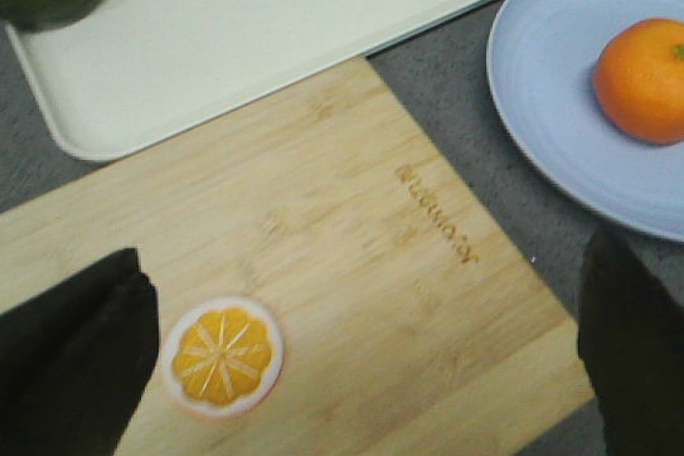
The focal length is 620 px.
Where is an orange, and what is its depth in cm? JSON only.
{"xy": [663, 79], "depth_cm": 33.0}
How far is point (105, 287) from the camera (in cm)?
9.0
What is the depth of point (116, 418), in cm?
9.1
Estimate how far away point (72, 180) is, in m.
0.359
